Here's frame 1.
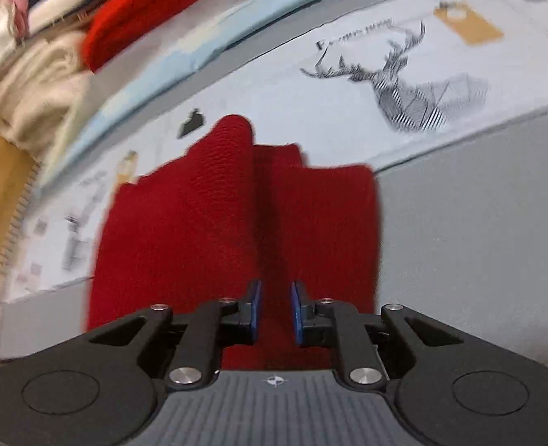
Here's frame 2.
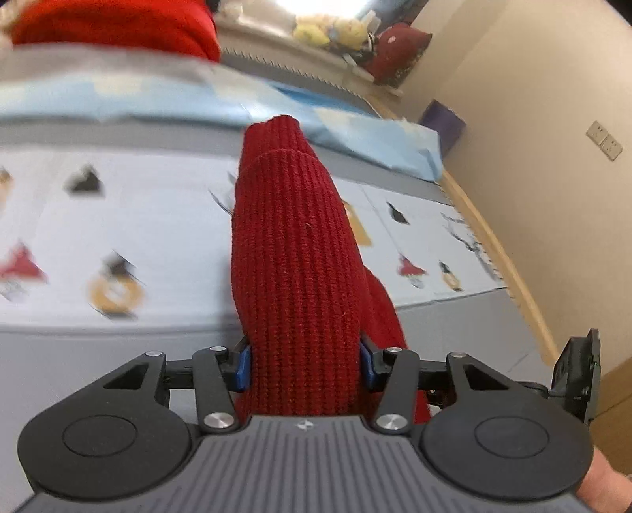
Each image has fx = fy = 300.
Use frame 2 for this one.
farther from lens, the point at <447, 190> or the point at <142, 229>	point at <447, 190>
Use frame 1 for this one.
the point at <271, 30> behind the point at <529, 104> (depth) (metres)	0.305
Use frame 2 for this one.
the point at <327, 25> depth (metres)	1.009
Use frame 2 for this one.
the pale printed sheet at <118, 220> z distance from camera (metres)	0.312
